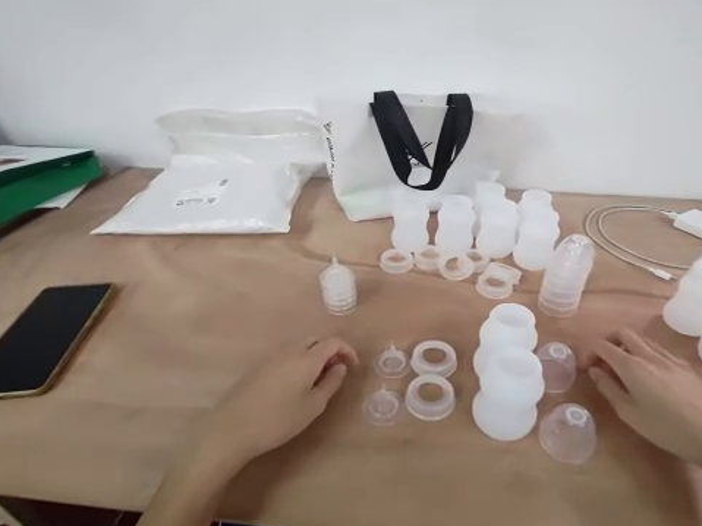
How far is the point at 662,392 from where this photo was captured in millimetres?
367

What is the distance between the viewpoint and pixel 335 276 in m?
0.537

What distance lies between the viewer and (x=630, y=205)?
73.8 cm

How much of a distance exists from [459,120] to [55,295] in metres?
0.560

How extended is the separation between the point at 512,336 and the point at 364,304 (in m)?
0.214

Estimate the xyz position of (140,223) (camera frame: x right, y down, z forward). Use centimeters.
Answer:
(-29.4, -8.2, 71.2)

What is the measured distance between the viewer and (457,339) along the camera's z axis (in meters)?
0.528

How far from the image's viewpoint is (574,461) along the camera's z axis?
0.416 meters

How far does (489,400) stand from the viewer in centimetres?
40.3

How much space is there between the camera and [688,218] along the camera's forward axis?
660 millimetres

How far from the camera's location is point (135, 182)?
2.737 feet

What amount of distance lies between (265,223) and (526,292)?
364 mm

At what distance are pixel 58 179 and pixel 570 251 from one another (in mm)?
840

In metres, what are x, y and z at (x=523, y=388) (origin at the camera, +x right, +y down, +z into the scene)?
(0.134, 0.122, 0.385)

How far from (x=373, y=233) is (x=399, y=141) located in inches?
8.20

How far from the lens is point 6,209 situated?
0.784m

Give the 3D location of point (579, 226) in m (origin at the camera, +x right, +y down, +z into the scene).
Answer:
(0.352, -0.071, 0.686)
